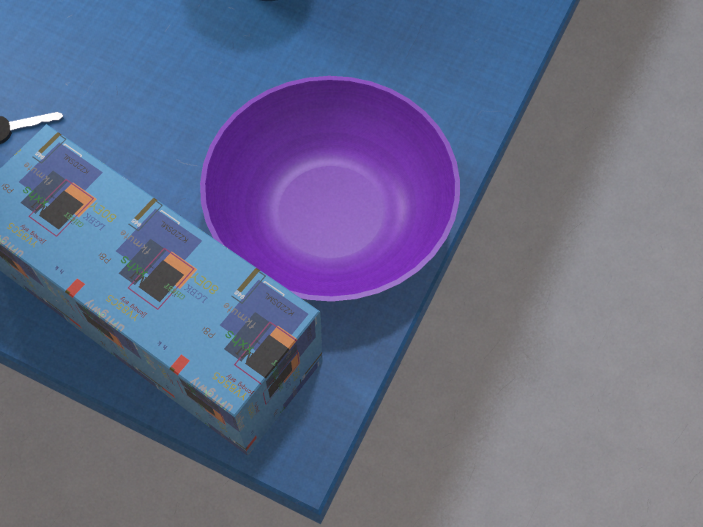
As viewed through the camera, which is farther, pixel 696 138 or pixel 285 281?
pixel 696 138

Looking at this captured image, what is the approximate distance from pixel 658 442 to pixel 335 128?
0.830 metres

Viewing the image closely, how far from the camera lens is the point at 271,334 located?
0.488 metres

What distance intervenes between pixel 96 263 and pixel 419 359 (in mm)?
845

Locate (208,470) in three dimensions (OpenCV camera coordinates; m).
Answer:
(-0.183, 0.265, 1.240)

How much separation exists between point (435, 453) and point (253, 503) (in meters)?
0.241

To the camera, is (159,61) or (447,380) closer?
(159,61)

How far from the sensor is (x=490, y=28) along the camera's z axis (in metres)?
0.669

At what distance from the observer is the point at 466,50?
66.1 cm

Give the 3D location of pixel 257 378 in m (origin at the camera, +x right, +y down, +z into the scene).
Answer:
(-0.046, 0.057, 0.478)

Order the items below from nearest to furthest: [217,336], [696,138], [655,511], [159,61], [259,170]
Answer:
[217,336] < [259,170] < [159,61] < [655,511] < [696,138]

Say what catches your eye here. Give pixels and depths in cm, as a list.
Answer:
- bowl (331, 187): 60.9 cm

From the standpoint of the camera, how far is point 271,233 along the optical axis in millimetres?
594

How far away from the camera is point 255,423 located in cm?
51.2

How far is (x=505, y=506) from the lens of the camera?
1.224 m

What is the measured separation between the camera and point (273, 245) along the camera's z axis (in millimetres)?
589

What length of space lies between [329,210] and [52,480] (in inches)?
31.23

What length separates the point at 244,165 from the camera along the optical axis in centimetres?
59.9
